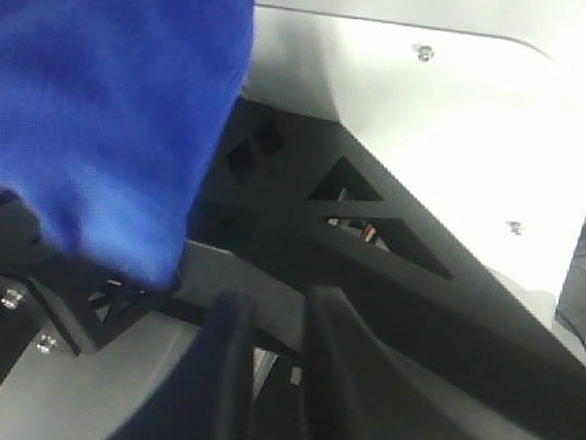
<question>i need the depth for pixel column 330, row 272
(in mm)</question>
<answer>296 millimeters</answer>
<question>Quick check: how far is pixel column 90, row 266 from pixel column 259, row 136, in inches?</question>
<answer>5.8 inches</answer>
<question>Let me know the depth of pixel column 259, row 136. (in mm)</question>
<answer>405 millimeters</answer>
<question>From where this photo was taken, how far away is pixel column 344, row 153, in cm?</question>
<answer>39.0 centimeters</answer>
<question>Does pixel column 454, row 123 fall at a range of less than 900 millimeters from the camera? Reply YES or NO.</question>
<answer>YES</answer>
